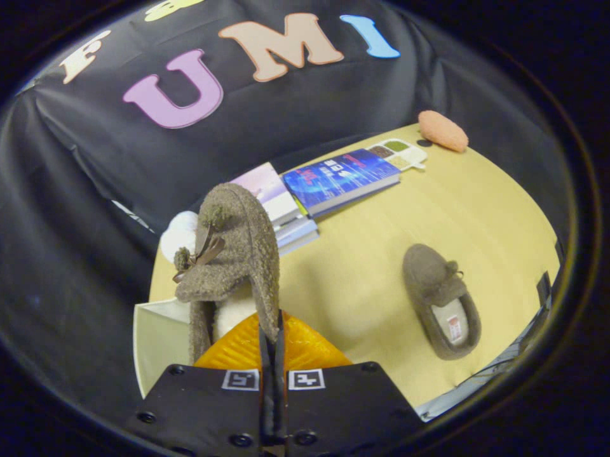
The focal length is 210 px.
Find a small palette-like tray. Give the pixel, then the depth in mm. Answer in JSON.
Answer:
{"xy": [399, 152], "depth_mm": 588}

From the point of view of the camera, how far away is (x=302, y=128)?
2.354ft

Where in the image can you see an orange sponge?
(442,131)

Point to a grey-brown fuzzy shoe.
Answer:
(234, 254)

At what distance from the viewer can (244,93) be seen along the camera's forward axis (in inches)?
21.54

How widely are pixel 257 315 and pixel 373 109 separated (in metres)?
0.919

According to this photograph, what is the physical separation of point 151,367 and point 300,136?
2.946 feet

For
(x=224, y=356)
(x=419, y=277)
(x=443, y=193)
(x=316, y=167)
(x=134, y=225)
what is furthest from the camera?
(x=134, y=225)

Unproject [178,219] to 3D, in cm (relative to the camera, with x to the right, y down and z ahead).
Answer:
(-36.0, -3.2, 51.8)

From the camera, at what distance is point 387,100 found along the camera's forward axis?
668 mm

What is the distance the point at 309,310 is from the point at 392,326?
0.523ft

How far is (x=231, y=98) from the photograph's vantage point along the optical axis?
1.785ft

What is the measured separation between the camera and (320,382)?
0.056 meters

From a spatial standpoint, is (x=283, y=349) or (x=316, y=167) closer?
(x=283, y=349)

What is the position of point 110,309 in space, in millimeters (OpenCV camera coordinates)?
(-592, 289, 383)

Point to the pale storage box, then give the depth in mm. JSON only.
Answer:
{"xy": [155, 339], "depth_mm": 238}

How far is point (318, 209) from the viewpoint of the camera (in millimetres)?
454

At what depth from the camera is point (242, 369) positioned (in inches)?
2.66

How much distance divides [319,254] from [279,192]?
7.19 inches

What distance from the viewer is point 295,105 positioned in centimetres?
63.4

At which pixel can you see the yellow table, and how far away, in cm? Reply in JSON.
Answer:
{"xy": [371, 279], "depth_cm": 36.8}

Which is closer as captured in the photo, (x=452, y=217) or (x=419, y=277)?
(x=419, y=277)
